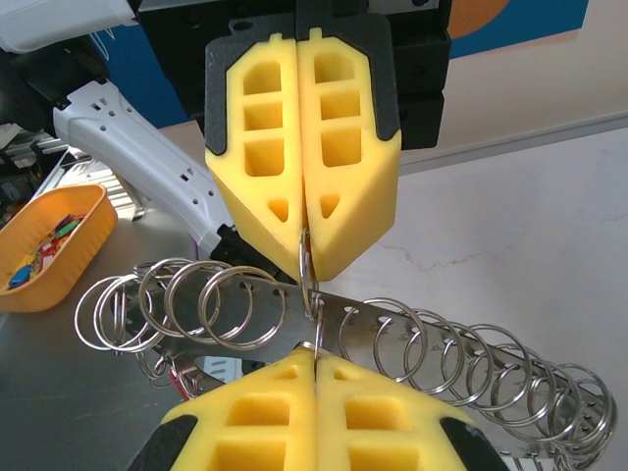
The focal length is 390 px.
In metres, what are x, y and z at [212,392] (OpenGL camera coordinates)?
(-0.019, -0.030, -0.073)

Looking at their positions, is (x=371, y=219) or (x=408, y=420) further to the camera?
(x=371, y=219)

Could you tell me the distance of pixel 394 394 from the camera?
7.2 centimetres

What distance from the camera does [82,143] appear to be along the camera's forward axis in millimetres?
369

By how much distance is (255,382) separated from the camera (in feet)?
0.249

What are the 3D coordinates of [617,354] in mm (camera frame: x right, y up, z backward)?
(297, -116, -371)

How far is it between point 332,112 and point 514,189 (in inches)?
21.29

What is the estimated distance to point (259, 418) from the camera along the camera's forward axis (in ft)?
0.241

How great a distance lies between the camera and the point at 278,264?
0.331 ft

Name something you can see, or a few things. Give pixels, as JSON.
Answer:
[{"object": "linked ring", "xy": [307, 267]}, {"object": "small ring", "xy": [316, 333]}, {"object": "keyring", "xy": [244, 294]}]

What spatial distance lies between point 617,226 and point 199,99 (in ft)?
1.774

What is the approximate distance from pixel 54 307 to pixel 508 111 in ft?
2.695

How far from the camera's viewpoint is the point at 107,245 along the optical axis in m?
0.657

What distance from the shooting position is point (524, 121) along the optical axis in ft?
2.314

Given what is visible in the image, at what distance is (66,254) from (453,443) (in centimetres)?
64.4

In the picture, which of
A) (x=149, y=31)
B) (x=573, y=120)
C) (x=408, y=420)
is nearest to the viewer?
(x=408, y=420)

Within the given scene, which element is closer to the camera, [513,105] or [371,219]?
[371,219]

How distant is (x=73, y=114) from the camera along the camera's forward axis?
0.348 metres
